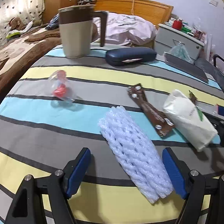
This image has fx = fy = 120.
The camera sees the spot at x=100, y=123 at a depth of 139 mm.
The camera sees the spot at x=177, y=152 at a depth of 127 mm.
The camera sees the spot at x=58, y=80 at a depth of 162 mm.
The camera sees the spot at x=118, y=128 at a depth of 128 mm.
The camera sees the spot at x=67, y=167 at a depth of 81 mm.
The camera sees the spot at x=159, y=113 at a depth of 154 mm.
